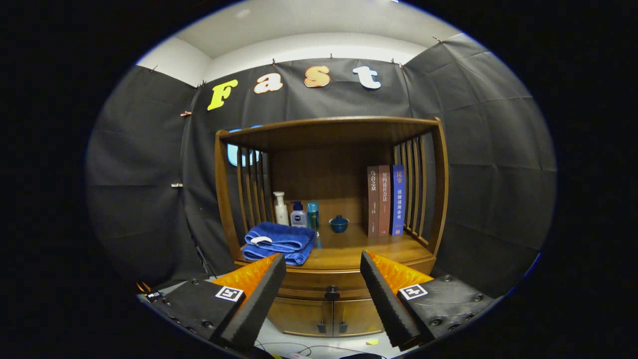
Prompt: Estimate the camera's range to the small blue lidded bowl located at x=339, y=224.
A. 56.5 cm
B. 229.7 cm
C. 113.9 cm
Response: A. 56.5 cm

Prompt: When you look at this photo, can you tell me which of the two, the small dark knob located at x=331, y=290 or the folded blue towel located at x=279, y=243, is positioned farther away from the camera that took it?
A. the folded blue towel
B. the small dark knob
Response: A. the folded blue towel

Prompt: Depth of point x=192, y=218 from the viewer?
A. 10.1 cm
B. 98.0 cm
C. 45.9 cm
D. 21.5 cm
Response: B. 98.0 cm

Prompt: Identify the one closer to the camera: point x=395, y=115 or point x=290, y=206.
A. point x=290, y=206
B. point x=395, y=115
Response: A. point x=290, y=206

Prompt: What distance is point x=415, y=91 from the camera at?
A. 380.0 cm
B. 86.2 cm
C. 181.0 cm
Response: B. 86.2 cm

Prompt: From the camera's point of view, is point x=227, y=269 or point x=323, y=268 farther away?
A. point x=227, y=269
B. point x=323, y=268
Response: A. point x=227, y=269

